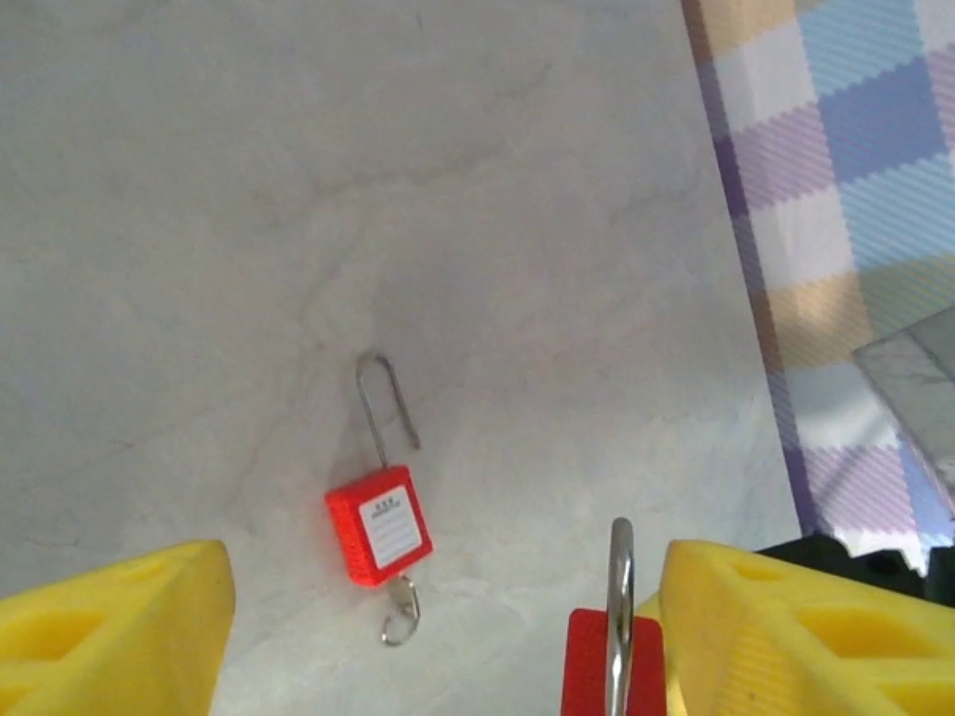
**Approaching the key at 401,607 to sweep it over to the held padlock at 615,661: come at it from the left or right, in camera terms?
a: left
b: right**
a

**Sweeping your eyes across the image from left to right, which do you reach first, the key at 401,607 or the held padlock at 615,661?
a: the key
b: the held padlock**
a

